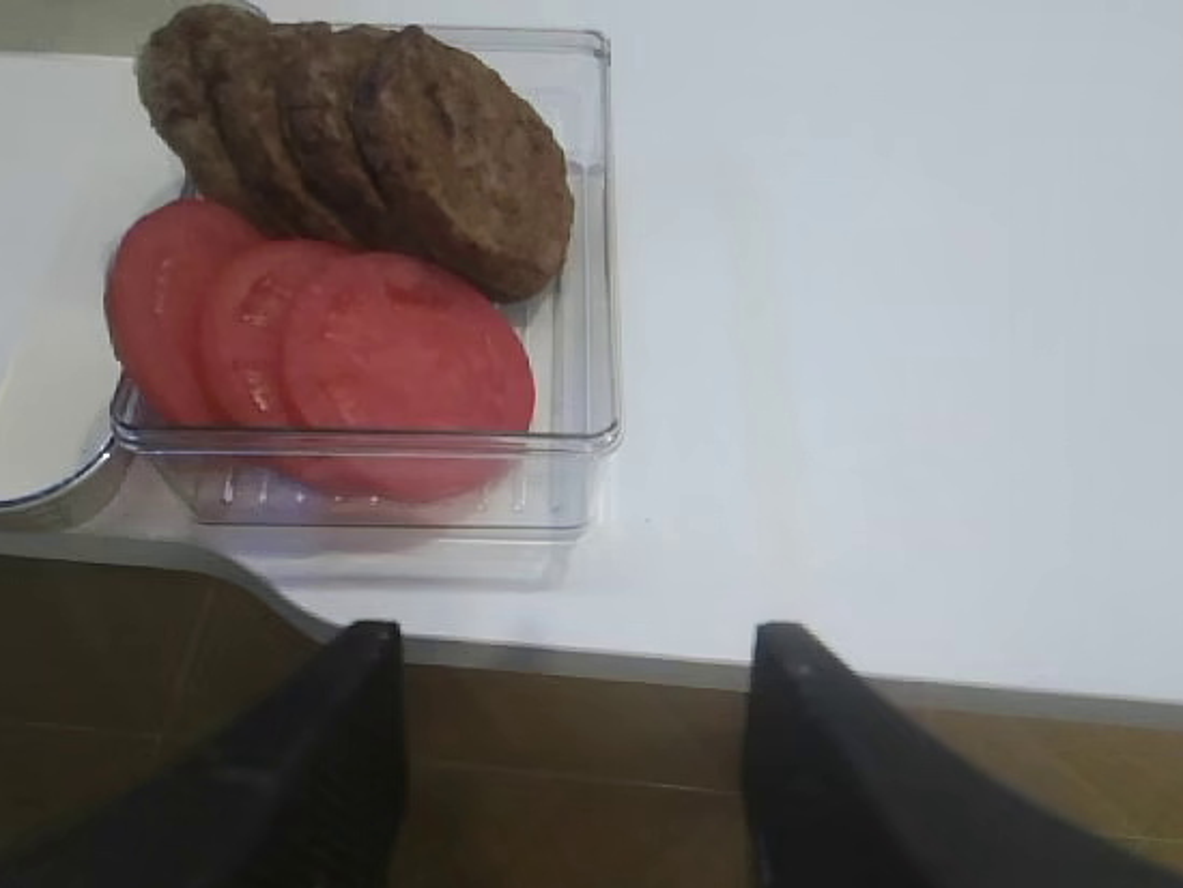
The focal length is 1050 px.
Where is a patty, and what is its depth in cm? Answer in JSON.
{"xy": [469, 166], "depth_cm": 34.7}
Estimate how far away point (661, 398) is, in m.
0.348
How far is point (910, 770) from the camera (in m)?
0.084
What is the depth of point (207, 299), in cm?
29.4
